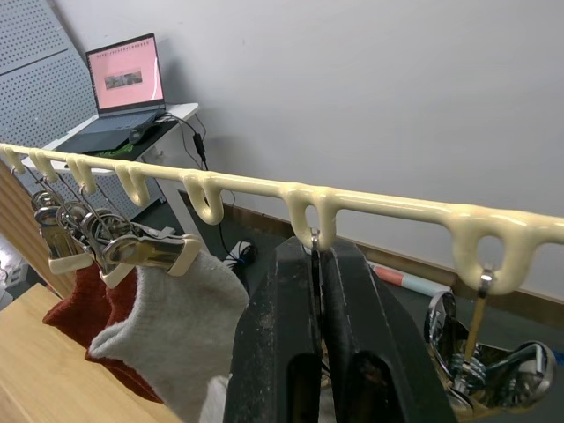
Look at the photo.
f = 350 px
> Order the surface at (374, 311) and the surface at (159, 105) by distance to the camera: which is closest?
surface at (374, 311)
> I need to know if the surface at (356, 13) is closer than 1600 mm to the camera.
yes
> Are the camera and the surface at (137, 178) less than 210 mm apart?
yes
> Tell me the distance between the camera and the surface at (387, 14). Give it in millimetres. Just the number.
699
> Tell me the distance from the viewpoint to the surface at (39, 45). Give it in millimetres. Just the number.
1283
> How far from the camera would you say the surface at (13, 205) is in millimetres? Just the number.
421
